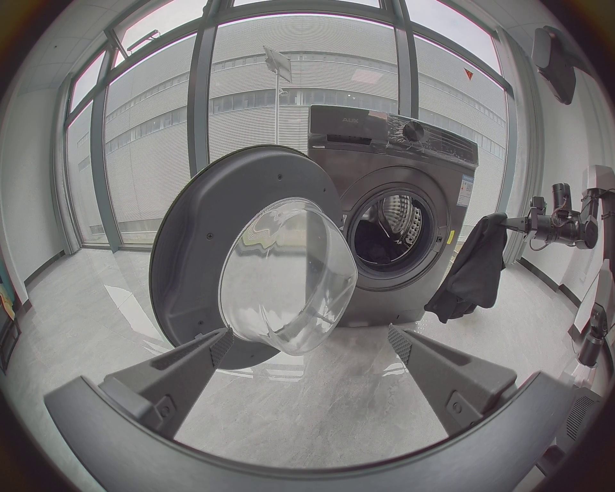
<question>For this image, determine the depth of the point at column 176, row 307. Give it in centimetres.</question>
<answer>16.1</answer>
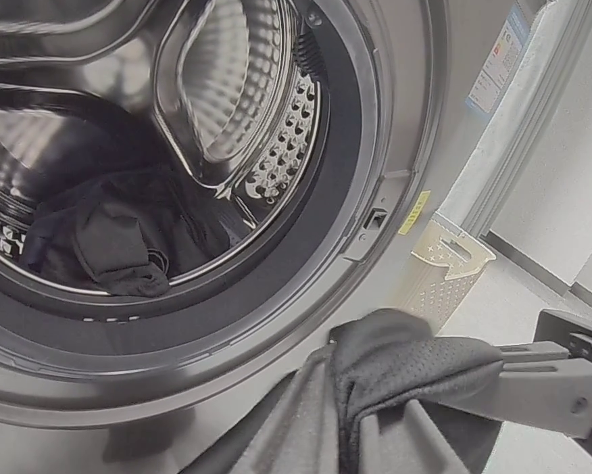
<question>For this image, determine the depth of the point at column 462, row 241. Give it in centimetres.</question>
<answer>90.7</answer>
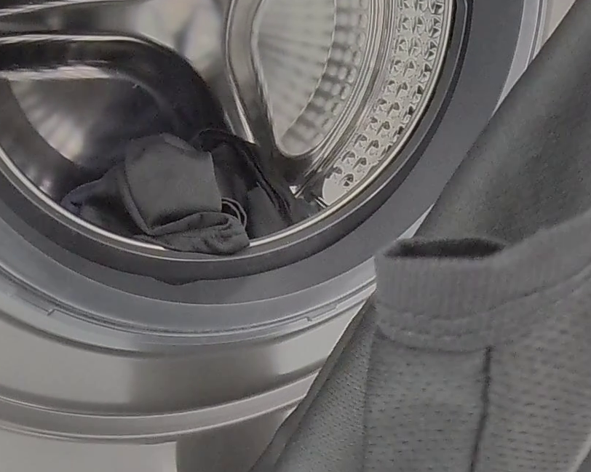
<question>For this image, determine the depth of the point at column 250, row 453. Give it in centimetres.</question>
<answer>26.1</answer>
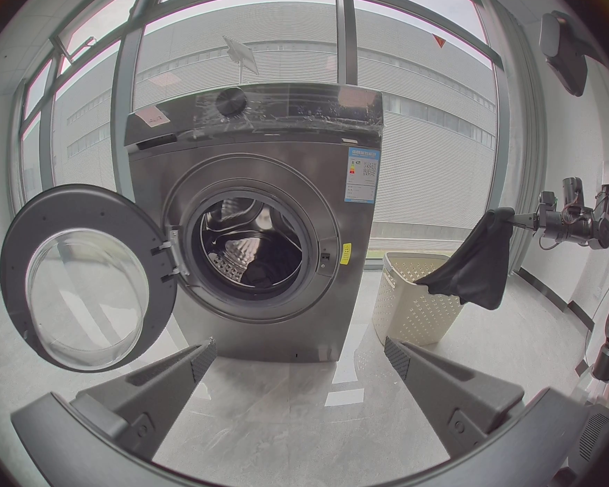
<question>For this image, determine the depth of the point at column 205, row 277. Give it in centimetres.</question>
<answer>45.2</answer>
